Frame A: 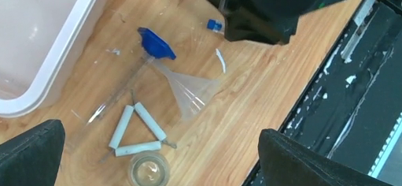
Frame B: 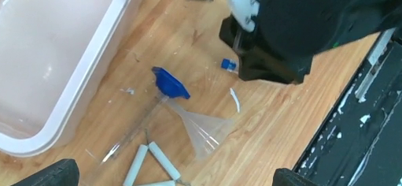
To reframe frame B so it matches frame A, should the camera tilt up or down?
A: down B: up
A
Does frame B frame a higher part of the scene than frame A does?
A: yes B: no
A
